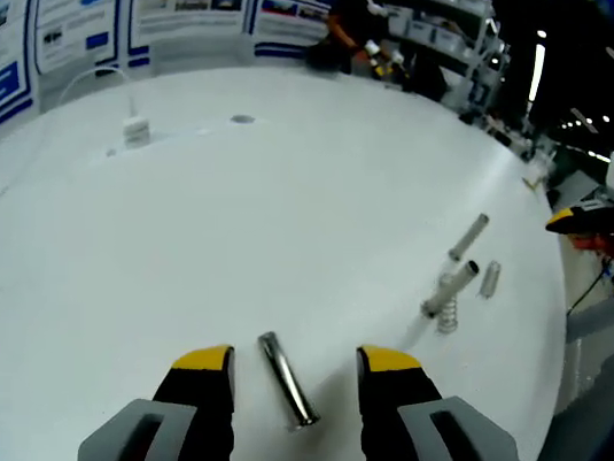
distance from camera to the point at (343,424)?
0.105 m.
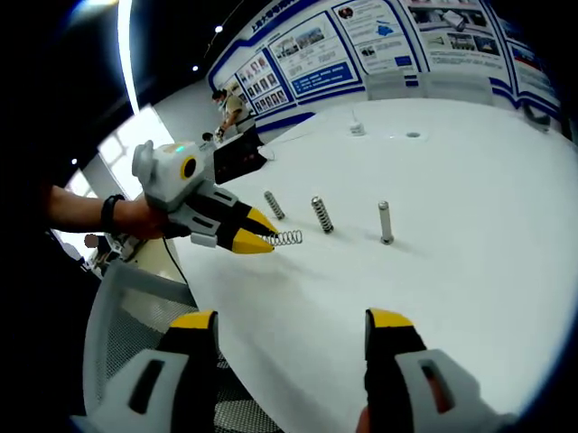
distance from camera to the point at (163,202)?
0.171 m.
